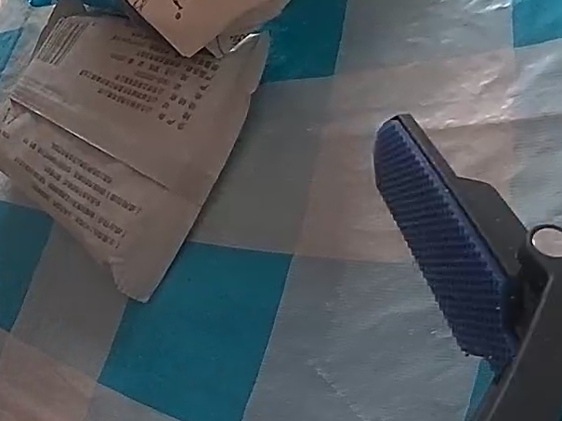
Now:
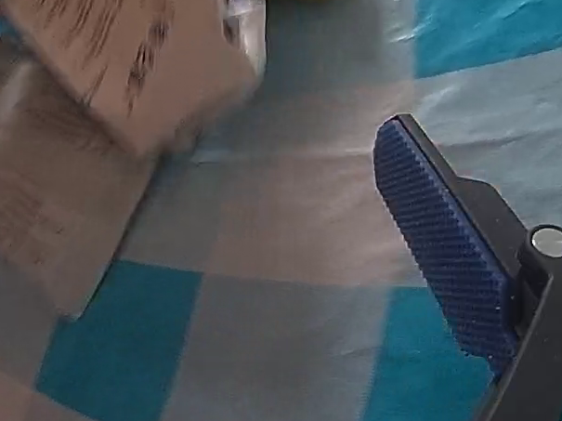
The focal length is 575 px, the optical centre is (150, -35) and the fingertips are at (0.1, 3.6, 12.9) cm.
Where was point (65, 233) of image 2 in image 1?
[134, 210]
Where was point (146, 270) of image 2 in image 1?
[227, 251]
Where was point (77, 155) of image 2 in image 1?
[149, 125]
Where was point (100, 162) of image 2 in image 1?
[176, 134]
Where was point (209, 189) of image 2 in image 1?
[298, 165]
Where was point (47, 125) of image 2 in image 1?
[116, 94]
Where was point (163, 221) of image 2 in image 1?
[245, 199]
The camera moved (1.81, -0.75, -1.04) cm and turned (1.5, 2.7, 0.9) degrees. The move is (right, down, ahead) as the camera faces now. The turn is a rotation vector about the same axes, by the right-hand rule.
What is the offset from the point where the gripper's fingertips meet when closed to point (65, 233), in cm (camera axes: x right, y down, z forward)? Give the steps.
In image 1: (134, 210)
Lens distortion: too large to triangulate
Depth ≈ 17.6 cm
Right of the camera ≈ -2.8 cm
Down from the camera ≈ 9.0 cm
Offset = (right, down, depth) − fingertips = (-2.8, 9.0, 17.6) − (0.1, 3.6, 12.9) = (-2.9, 5.4, 4.7) cm
Between the fingers? no
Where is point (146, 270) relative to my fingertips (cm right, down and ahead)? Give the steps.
In image 1: (227, 251)
Lens distortion: too large to triangulate
Depth ≈ 16.1 cm
Right of the camera ≈ -0.1 cm
Down from the camera ≈ 9.5 cm
Offset = (right, down, depth) − fingertips = (-0.1, 9.5, 16.1) − (0.1, 3.6, 12.9) = (-0.2, 5.9, 3.2) cm
Between the fingers? no
